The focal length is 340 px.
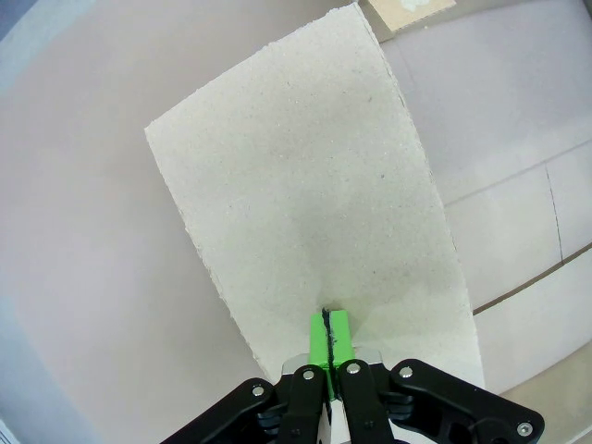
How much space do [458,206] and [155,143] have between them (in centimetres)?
20.3

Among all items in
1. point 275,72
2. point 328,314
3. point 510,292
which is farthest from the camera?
point 510,292

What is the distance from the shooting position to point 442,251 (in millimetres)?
132

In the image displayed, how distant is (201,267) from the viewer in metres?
0.26

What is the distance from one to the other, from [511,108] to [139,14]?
0.30 m

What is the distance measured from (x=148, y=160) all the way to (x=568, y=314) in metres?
0.40

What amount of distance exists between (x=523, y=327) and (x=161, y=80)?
37.0cm

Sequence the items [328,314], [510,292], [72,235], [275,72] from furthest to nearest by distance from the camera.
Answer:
[72,235] > [510,292] > [328,314] > [275,72]

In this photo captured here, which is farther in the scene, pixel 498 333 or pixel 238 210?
pixel 498 333

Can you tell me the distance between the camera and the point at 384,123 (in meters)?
0.12

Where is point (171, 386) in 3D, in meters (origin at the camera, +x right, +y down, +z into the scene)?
(-0.127, 0.165, 0.304)

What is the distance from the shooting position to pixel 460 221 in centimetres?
22.8

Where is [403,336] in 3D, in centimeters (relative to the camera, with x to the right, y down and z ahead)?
(5.1, 5.1, 14.5)

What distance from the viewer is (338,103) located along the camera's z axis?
12.3 centimetres

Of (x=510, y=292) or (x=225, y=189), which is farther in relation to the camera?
(x=510, y=292)

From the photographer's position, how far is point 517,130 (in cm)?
20.5

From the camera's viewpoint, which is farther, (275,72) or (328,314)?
(328,314)

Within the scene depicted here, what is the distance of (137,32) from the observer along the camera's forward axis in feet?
0.70

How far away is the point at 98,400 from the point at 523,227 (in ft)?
1.62

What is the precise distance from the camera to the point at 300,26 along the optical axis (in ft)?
0.67

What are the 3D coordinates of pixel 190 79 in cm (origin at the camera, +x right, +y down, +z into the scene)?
(-7.6, -10.8, 22.1)

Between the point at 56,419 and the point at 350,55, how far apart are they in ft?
1.99

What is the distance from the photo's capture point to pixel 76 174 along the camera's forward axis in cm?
25.2
